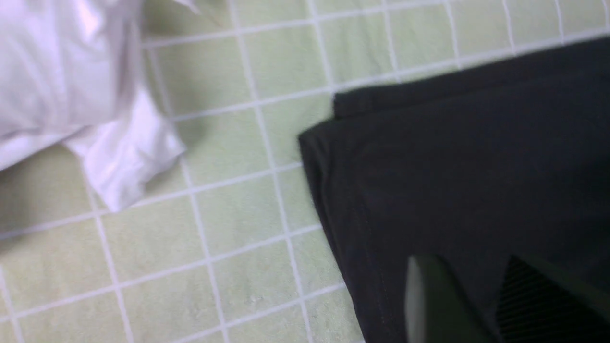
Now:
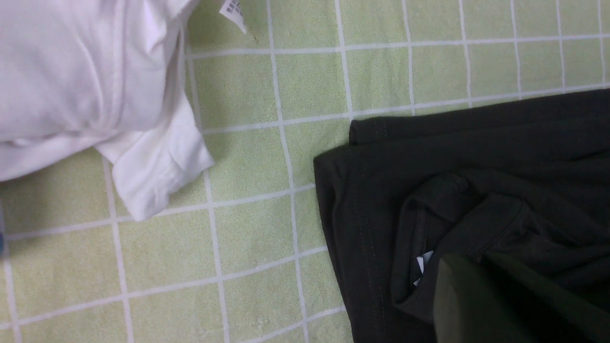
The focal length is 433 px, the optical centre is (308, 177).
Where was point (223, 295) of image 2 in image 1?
[213, 278]
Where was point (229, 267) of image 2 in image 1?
[216, 249]
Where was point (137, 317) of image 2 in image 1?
[129, 305]
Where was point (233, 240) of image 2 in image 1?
[218, 224]
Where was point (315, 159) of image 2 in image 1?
[298, 136]
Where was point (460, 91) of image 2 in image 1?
[446, 52]
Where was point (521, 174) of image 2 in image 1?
[521, 132]
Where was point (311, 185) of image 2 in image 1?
[296, 163]
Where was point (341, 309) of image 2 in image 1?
[340, 285]
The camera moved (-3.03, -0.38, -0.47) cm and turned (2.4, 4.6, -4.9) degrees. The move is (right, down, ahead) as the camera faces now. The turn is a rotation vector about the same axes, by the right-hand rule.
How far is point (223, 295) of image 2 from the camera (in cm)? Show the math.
Match in image 1: (213, 278)
Lens distortion: small
With the camera's turn undone = (213, 278) rotated by (-2.4, -4.6, 4.9) degrees = (165, 289)
Shift in x = 165 - 223 = -58 px
Pixels from centre = 165 - 308 = -143 px
Depth = (focal length * move right - pixels from centre * move ahead) / shift = (433 * (-3.03) - (-143) * (-0.47)) / (-58) = (-1311.99 - 67.21) / (-58) = -1379.2 / (-58) = 23.8 cm
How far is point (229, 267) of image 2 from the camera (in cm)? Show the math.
Match in image 1: (216, 249)
Lens distortion: small
With the camera's turn undone = (216, 249) rotated by (-2.4, -4.6, 4.9) degrees = (171, 260)
Shift in x = 171 - 229 = -58 px
Pixels from centre = 171 - 308 = -137 px
Depth = (focal length * move right - pixels from centre * move ahead) / shift = (433 * (-3.03) - (-137) * (-0.47)) / (-58) = (-1311.99 - 64.39) / (-58) = -1376.38 / (-58) = 23.7 cm
